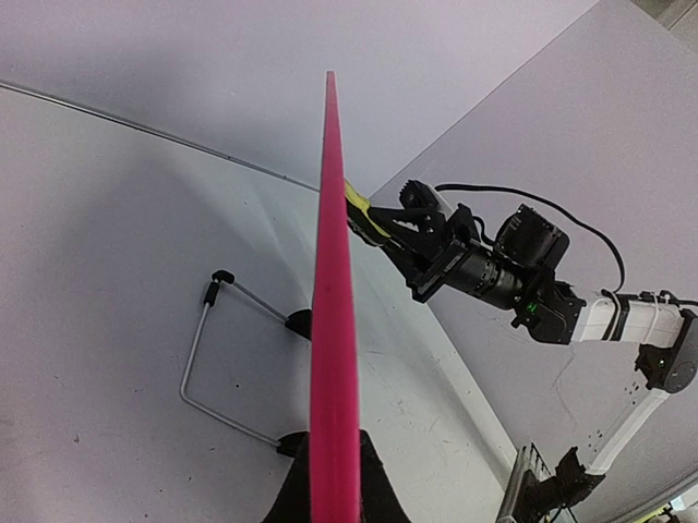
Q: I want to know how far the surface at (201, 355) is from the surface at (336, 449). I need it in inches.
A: about 10.7in
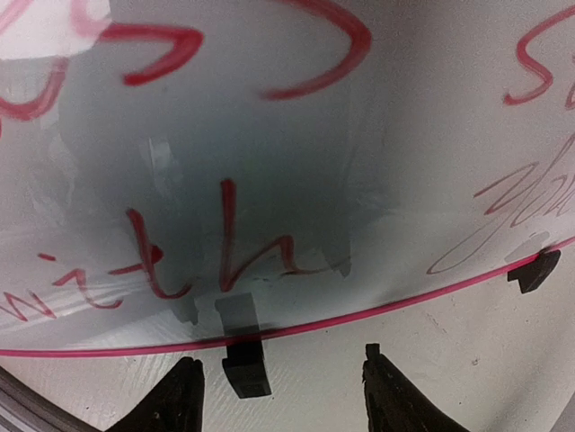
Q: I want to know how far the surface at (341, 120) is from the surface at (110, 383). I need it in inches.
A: about 6.1in
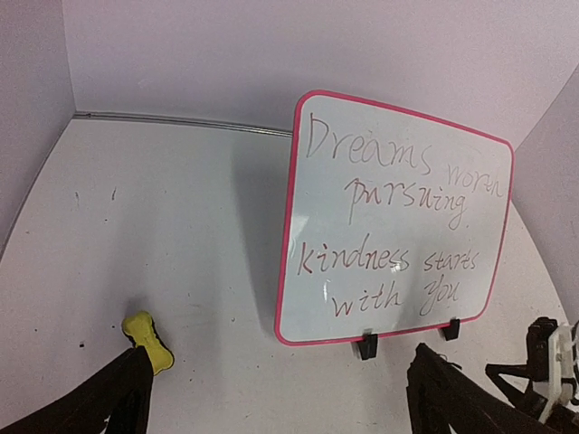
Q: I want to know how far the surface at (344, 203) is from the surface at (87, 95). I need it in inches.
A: about 22.1in
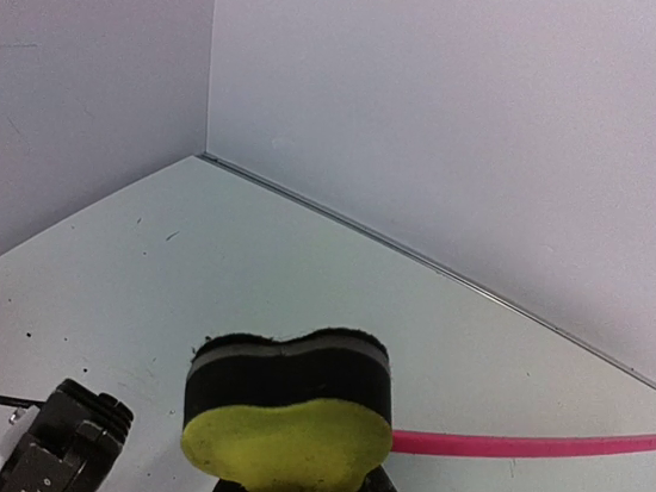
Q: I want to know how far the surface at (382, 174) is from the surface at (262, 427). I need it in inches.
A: about 21.8in
